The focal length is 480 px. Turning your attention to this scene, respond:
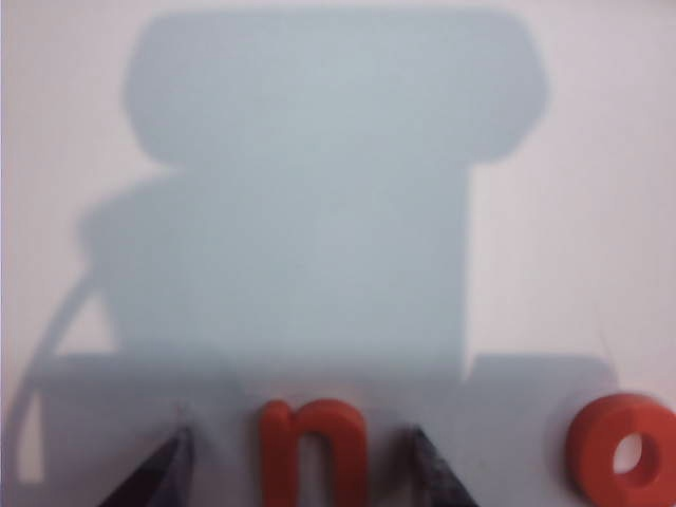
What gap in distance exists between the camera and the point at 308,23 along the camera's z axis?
93 millimetres

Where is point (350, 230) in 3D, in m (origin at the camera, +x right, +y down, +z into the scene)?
(0.001, -0.004, 0.097)

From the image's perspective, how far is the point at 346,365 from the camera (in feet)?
0.330

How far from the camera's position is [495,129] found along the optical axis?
0.096 metres

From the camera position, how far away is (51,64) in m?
0.094

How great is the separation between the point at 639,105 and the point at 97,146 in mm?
107

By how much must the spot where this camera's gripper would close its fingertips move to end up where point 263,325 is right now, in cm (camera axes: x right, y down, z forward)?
(-0.8, -2.2, 0.4)

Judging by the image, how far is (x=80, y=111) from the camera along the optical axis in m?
0.095

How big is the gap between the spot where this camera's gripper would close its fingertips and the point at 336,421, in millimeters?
8

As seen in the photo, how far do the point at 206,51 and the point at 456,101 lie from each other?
5.0 cm

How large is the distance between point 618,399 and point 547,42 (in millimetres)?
73

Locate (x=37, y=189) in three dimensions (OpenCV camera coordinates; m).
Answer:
(-0.061, -0.012, 0.096)

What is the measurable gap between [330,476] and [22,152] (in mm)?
91

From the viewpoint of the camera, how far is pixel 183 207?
0.097m

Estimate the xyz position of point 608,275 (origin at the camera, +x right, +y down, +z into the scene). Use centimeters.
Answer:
(5.4, 0.5, 9.9)

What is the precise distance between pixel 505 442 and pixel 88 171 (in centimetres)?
10.2

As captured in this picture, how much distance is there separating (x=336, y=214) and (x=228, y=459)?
57mm

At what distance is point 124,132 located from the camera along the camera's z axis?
3.74 inches

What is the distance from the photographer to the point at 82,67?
0.307 ft

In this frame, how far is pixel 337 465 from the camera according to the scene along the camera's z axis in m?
0.098

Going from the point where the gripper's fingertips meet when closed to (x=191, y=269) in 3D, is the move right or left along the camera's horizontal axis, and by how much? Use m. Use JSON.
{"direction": "left", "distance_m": 0.022}
